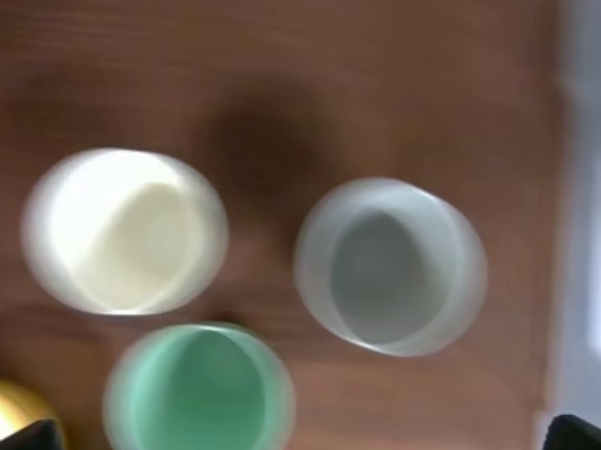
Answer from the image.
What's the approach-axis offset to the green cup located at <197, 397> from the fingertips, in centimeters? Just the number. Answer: 17.3
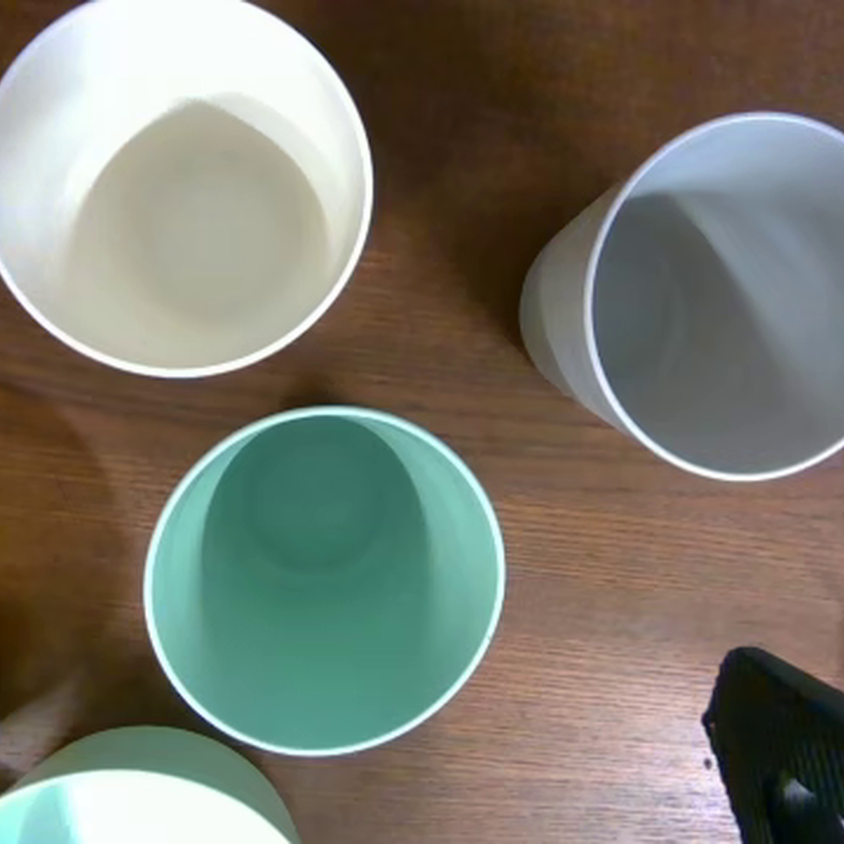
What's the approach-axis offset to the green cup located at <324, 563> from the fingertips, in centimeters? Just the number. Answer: 13.0
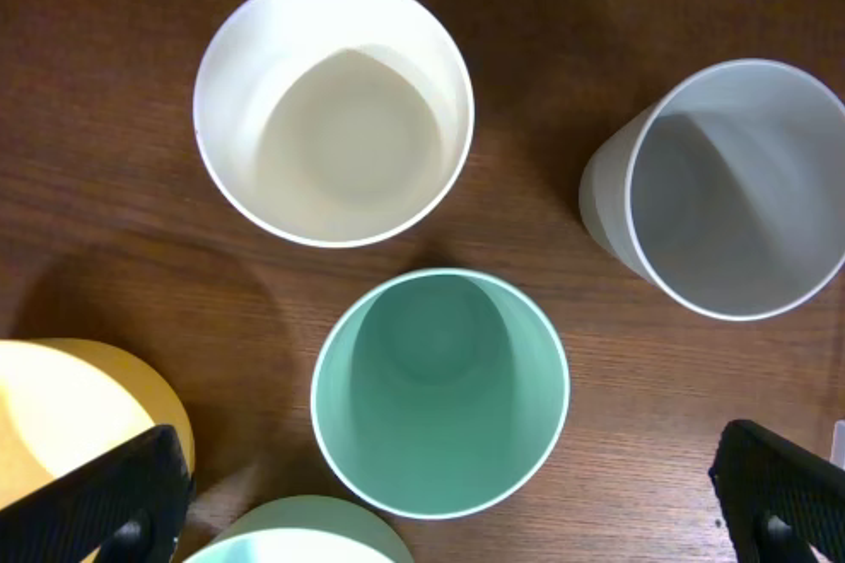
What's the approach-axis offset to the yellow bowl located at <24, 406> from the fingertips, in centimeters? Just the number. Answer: 11.4
